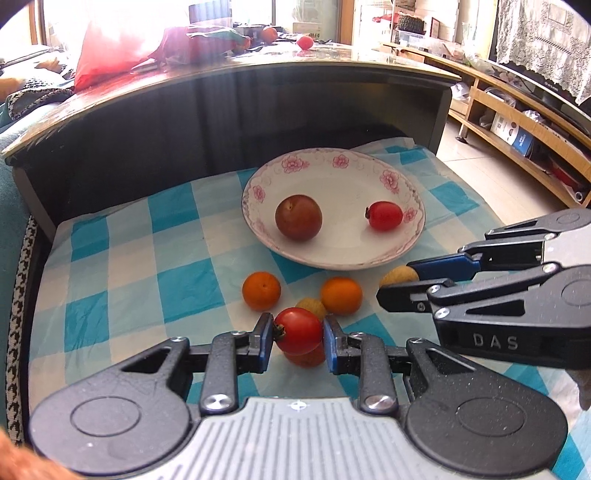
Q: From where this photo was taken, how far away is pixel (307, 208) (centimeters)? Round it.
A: ~24 centimeters
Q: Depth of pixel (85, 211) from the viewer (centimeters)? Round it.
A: ~27 centimeters
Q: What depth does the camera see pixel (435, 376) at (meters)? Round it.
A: ~0.07 meters
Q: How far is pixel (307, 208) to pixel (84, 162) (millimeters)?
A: ~257 millimeters
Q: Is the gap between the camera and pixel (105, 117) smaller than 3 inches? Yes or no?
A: No
